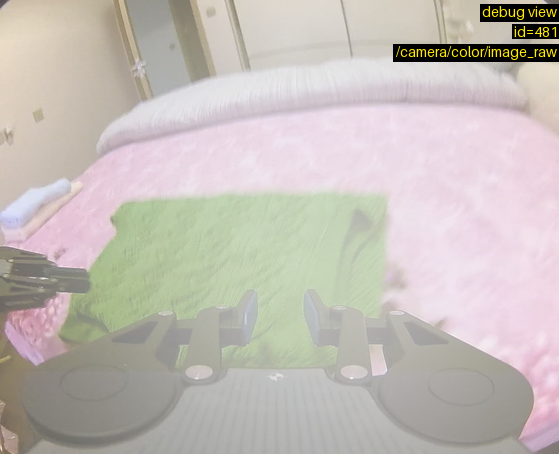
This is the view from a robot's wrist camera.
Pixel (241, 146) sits 65.0 centimeters from the camera.
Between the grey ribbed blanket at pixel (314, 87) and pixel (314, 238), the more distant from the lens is the grey ribbed blanket at pixel (314, 87).
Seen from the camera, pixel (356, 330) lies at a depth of 7.9 centimeters.
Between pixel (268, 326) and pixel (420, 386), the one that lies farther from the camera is pixel (268, 326).
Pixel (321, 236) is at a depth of 26.8 centimeters.
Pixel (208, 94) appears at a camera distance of 93.4 centimeters.
